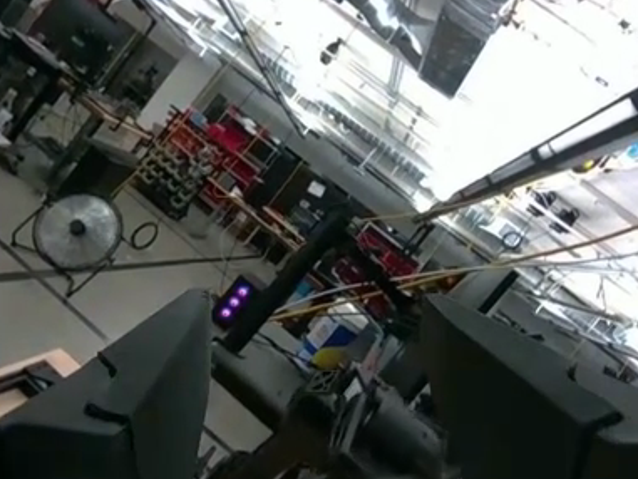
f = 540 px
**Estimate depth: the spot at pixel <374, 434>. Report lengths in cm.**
About 35.7 centimeters.

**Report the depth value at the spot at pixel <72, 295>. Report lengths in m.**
About 2.552 meters.

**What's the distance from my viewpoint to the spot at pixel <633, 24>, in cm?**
About 212.3 centimeters.

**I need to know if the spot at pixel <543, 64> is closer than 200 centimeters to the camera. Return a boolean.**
False

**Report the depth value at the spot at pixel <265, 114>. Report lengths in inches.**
About 163.4 inches.

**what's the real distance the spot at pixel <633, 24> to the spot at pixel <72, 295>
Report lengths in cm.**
About 266.9 centimeters.

